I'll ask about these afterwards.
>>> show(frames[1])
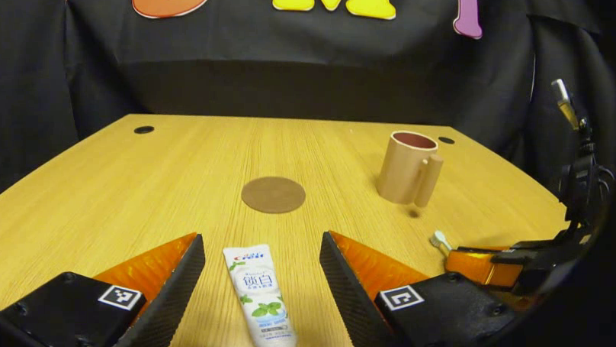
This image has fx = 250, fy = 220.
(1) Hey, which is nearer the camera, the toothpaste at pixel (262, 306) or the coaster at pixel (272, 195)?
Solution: The toothpaste.
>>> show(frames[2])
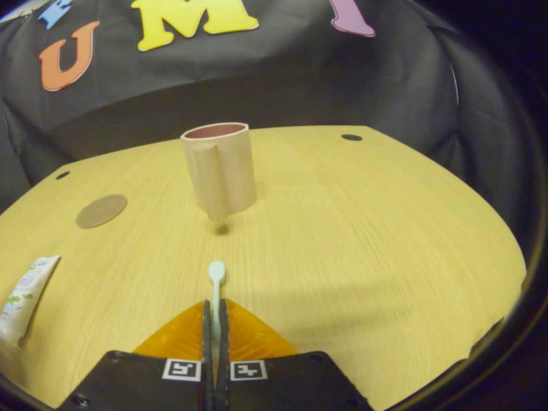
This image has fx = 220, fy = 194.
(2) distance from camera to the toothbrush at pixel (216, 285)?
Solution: Roughly 15.6 cm.
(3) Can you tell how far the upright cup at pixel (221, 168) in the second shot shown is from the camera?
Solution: Roughly 19.8 cm.
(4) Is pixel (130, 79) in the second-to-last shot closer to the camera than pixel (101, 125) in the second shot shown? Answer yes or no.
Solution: No.
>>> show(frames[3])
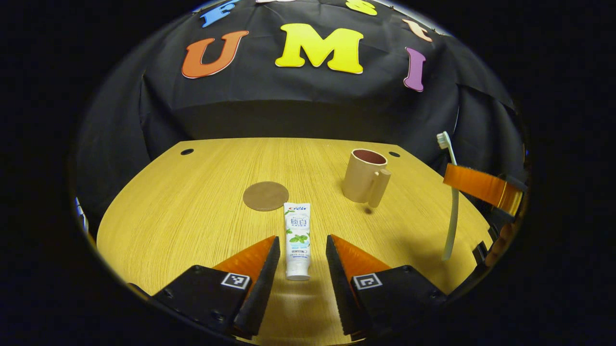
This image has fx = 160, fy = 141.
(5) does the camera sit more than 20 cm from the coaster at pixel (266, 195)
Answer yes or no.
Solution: Yes.
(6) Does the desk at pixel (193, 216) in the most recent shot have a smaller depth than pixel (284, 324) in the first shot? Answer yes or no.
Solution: No.
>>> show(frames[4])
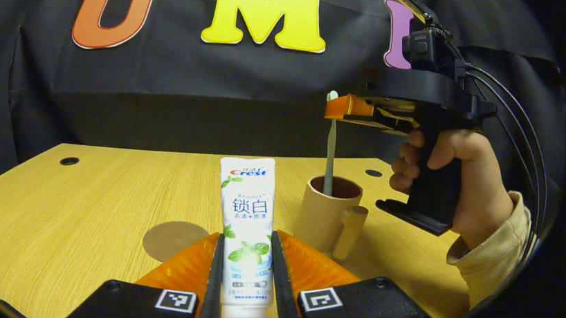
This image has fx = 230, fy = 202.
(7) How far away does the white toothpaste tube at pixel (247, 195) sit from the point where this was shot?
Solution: Roughly 12.7 cm.
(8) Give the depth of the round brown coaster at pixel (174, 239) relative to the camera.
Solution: Roughly 28.2 cm.
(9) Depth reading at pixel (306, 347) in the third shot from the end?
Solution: Roughly 12.2 cm.
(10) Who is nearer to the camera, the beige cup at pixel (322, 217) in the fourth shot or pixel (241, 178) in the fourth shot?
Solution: Pixel (241, 178) in the fourth shot.
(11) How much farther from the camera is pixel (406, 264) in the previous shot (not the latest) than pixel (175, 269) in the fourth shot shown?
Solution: 8.0 cm.
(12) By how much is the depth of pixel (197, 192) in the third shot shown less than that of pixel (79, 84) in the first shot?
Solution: 17.0 cm.
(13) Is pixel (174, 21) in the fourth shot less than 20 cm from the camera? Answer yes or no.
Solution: No.
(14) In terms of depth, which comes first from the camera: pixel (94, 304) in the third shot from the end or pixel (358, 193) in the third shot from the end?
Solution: Pixel (94, 304) in the third shot from the end.
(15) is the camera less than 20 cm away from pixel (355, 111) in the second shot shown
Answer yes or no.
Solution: No.
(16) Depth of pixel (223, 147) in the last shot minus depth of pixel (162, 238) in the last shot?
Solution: Roughly 33.9 cm.
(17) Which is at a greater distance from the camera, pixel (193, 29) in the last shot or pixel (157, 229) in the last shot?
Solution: Pixel (193, 29) in the last shot.
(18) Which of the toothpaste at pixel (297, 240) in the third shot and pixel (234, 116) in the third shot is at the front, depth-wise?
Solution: The toothpaste at pixel (297, 240) in the third shot.
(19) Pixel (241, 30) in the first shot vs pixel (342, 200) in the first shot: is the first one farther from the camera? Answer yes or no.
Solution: Yes.
